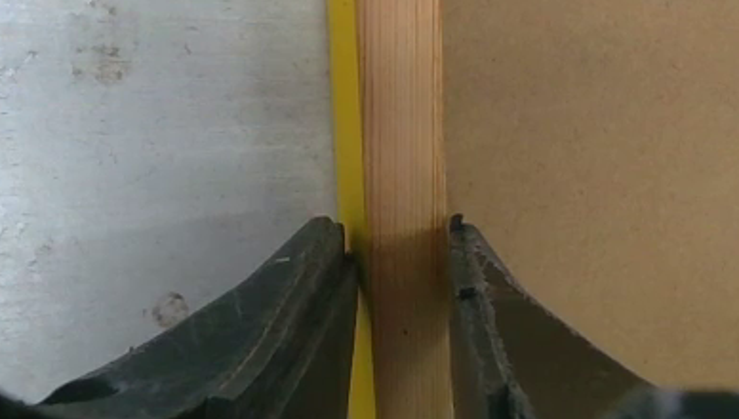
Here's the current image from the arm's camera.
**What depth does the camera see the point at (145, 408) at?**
6.9 cm

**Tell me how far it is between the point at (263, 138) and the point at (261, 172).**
0.6 cm

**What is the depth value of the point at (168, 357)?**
8.7 cm

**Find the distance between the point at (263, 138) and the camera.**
15.2 cm

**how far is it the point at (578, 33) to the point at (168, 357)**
10.3 cm

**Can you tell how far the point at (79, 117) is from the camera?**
14.2 cm

